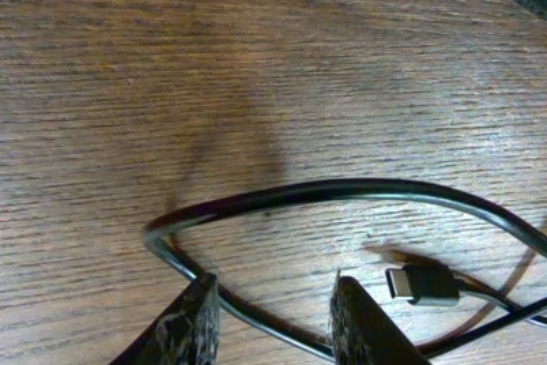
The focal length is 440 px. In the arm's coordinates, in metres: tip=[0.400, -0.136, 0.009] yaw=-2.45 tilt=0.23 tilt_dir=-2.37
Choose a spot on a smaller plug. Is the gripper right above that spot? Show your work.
Smaller plug: pixel (422, 283)
Going straight down, the gripper lands at: (265, 245)
Gap right in the image ≈ 0.043 m
Gap up in the image ≈ -0.017 m
Image right, in the arm's axes = (cos(yaw), sin(yaw)) = (cos(-2.45), sin(-2.45)) = (-0.770, -0.638)
Image up, in the arm's axes = (-sin(yaw), cos(yaw)) = (0.638, -0.770)
Move = gap right × image right + gap up × image up = 0.043 × (-0.770, -0.638) + (-0.017) × (0.638, -0.770) = (-0.044, -0.014) m
New position = tip + move = (0.400, -0.136) + (-0.044, -0.014) = (0.356, -0.150) m
Length of the move = √((-0.044)² + (-0.014)²) = 0.046 m
Lined up (within 0.02 m)? 0.046 ≥ 0.02, so no
